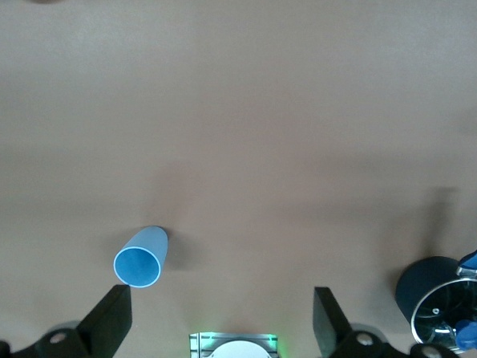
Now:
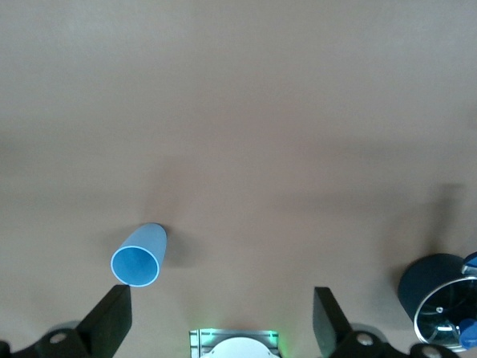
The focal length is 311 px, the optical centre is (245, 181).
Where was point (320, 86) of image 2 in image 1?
[316, 93]
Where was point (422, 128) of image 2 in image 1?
[415, 133]
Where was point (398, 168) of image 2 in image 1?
[393, 172]
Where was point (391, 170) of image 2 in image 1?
[386, 174]
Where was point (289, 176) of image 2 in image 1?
[287, 180]
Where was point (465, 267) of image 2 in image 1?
[460, 269]
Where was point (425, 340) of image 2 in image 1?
[423, 342]
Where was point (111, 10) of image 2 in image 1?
[117, 20]
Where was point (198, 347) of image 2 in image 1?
[198, 351]
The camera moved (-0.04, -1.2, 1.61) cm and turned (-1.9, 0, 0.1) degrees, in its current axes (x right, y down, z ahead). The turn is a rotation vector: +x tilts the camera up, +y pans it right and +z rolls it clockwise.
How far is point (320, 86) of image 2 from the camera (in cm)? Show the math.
Match in image 1: (316, 93)
Lens distortion: small
Corrected for the turn = (316, 93) rotated by (1.9, 0, -0.1) degrees = (317, 82)
Disparity in y = 82 - 86 = -4 px, too small to triangulate
Depth by eye ≈ 50.2 cm
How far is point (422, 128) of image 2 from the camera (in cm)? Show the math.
Match in image 1: (415, 133)
Lens distortion: small
Corrected for the turn = (415, 133) rotated by (1.9, 0, -0.1) degrees = (416, 122)
Disparity in x = 416 - 422 = -6 px, too small to triangulate
Depth by eye ≈ 52.5 cm
